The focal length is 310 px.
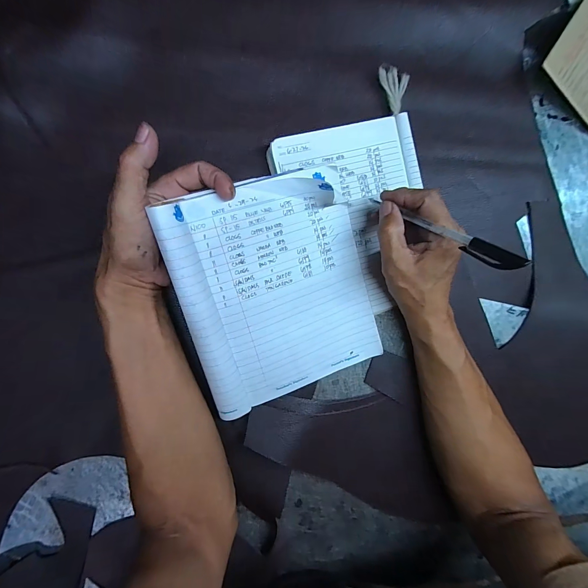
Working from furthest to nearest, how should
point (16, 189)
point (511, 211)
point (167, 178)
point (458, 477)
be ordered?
point (511, 211) → point (458, 477) → point (16, 189) → point (167, 178)

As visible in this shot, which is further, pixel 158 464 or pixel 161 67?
pixel 161 67

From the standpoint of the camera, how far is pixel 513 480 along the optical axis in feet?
0.957

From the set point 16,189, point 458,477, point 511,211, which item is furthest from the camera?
point 511,211

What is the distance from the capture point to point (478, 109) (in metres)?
0.355

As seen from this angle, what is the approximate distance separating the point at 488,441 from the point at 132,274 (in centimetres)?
36.1

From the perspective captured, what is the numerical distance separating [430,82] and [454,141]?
0.069 m

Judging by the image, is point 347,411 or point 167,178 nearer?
point 167,178

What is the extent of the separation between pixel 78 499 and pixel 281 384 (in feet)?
0.767

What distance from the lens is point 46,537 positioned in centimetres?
30.4

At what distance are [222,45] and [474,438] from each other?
1.514ft

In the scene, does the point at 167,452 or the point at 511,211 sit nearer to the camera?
the point at 167,452

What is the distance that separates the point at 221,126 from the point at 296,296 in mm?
186

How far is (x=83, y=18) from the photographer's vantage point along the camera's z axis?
10.97 inches

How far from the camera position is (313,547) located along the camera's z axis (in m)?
0.353

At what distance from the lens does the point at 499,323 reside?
14.38 inches

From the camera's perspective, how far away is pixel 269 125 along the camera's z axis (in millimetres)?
315

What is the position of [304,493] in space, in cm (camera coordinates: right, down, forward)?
(1.2, 22.7, 34.7)

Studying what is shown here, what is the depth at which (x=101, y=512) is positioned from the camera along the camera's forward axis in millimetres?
316

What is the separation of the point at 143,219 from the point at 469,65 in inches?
15.30

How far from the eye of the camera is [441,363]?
0.987 ft

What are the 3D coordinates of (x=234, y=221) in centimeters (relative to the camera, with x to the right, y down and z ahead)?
(-5.1, -6.2, 26.5)

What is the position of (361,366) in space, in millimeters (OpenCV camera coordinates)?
(77, 82, 350)
